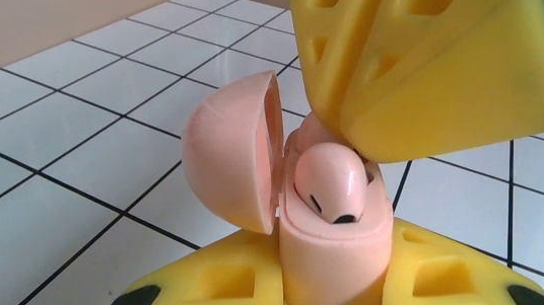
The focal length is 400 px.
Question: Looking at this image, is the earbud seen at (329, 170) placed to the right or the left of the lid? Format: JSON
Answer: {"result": "right"}

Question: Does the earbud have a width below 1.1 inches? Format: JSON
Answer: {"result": true}

